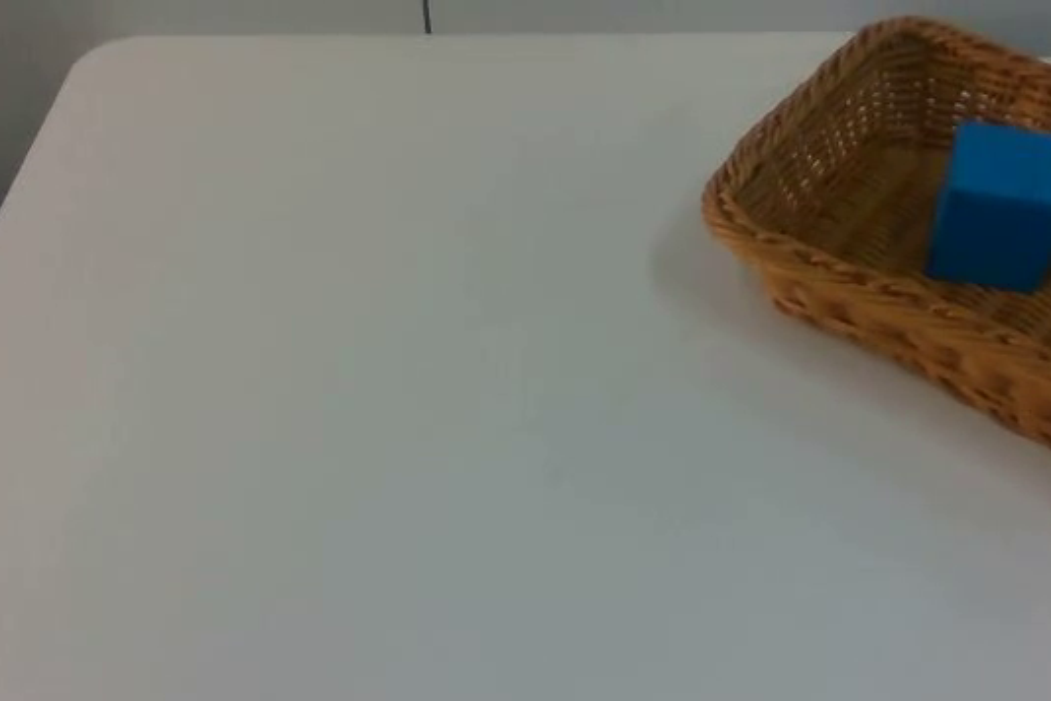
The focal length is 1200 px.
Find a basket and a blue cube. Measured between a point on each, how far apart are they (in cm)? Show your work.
Basket: pixel (823, 195), depth ≈ 59.8 cm
Blue cube: pixel (1004, 207), depth ≈ 52.2 cm
Gap across the image ≈ 6.3 cm
Depth gap = 59.8 - 52.2 = 7.6 cm
Total distance = √(gap across the image² + depth gap²) = √(6.3² + 7.6²) = 9.9 cm
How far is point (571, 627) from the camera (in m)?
0.47
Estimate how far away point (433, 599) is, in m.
0.48
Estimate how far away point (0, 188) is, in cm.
84.8
